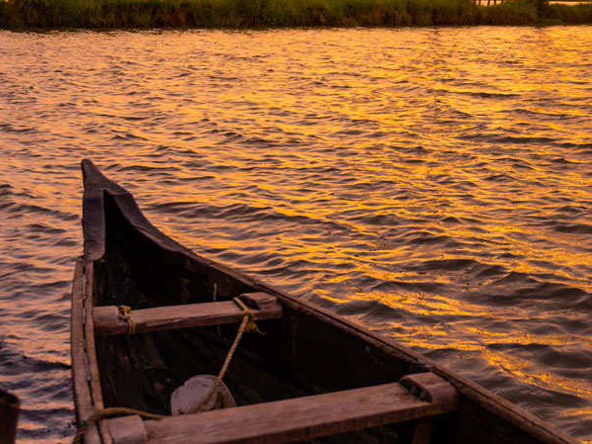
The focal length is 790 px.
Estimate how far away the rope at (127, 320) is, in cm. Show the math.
Edges: (122, 305), (132, 335)
Actual size ≈ 17.0 cm
Size in the image = √((132 − 122)² + (335 − 305)²) = 32 px
Depth = focal length × actual size ÷ size in the image = 790 × 17.0 ÷ 32 = 419.7 cm
